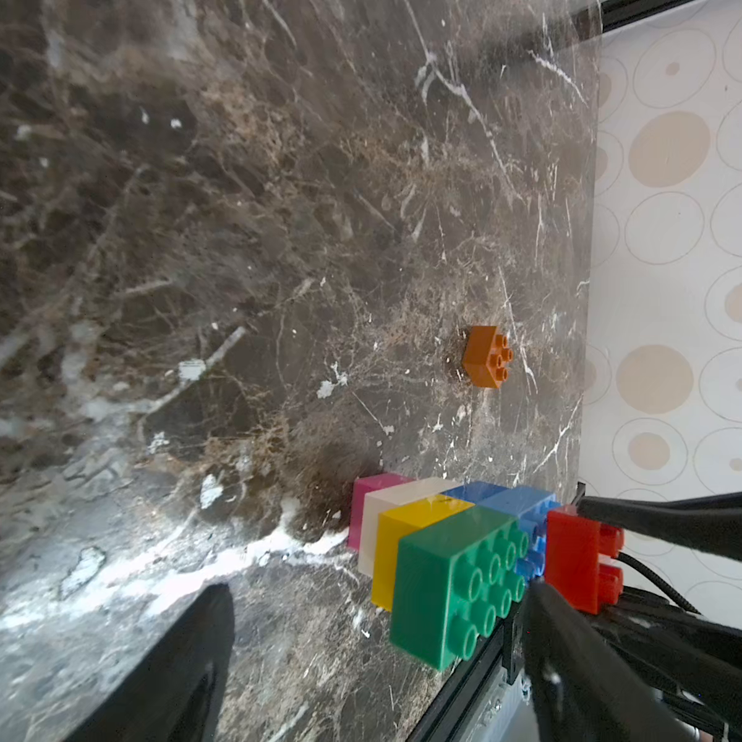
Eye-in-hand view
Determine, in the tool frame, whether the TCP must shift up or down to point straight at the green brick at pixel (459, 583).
down

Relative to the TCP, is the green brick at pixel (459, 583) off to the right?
yep

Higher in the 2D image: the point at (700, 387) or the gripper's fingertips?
the point at (700, 387)

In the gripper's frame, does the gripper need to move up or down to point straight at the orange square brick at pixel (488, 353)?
down

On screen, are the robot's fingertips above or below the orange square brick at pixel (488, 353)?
below

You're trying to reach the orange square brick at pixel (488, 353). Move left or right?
right

